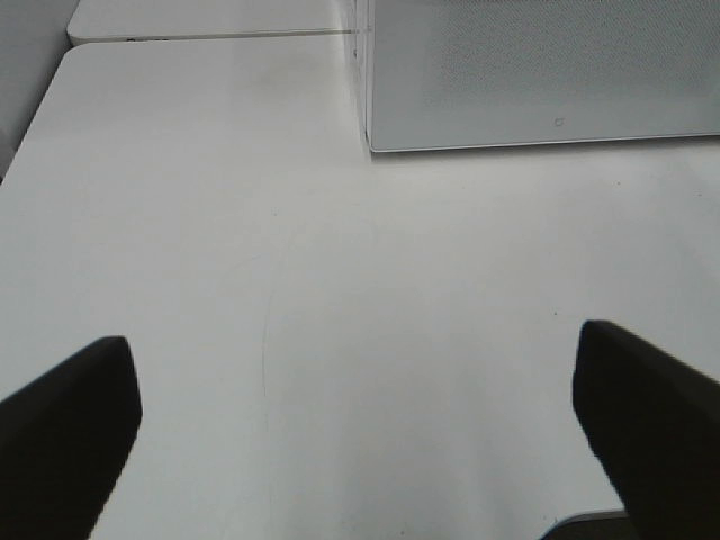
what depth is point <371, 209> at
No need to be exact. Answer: 49 cm.
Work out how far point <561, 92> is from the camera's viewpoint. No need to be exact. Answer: 48 cm.
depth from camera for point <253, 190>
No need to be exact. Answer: 51 cm.
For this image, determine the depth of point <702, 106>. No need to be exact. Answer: 51 cm.
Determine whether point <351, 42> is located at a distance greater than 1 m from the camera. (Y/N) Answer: N.
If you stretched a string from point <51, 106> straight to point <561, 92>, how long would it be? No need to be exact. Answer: 51 cm.
